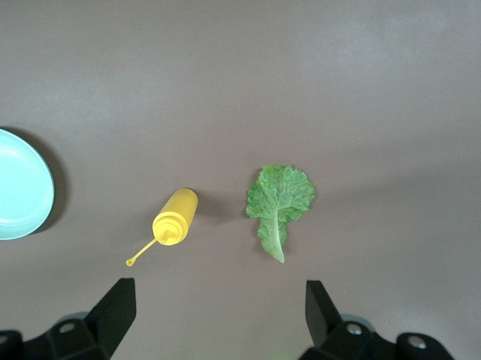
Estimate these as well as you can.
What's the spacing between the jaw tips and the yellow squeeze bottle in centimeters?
22.2 centimetres

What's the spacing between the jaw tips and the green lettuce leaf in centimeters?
35.5 centimetres

